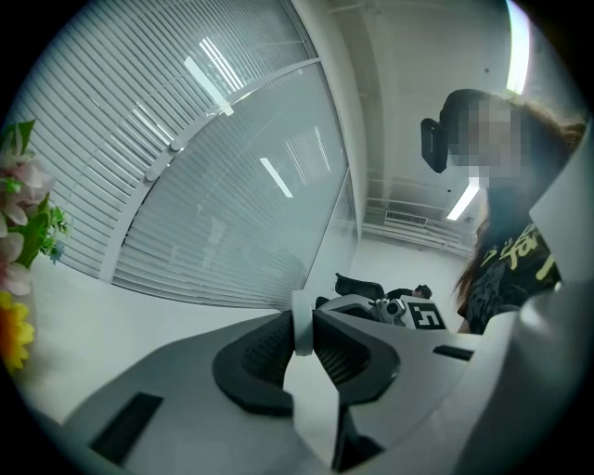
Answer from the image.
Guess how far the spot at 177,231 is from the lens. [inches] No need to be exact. The depth is 13 inches.
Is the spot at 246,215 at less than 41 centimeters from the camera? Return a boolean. False
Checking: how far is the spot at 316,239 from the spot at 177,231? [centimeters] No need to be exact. My estimate is 95 centimeters.
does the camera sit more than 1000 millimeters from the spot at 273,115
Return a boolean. False
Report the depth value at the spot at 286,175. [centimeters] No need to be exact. It's 68 centimeters away.
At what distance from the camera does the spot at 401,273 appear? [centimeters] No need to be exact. It's 274 centimeters away.
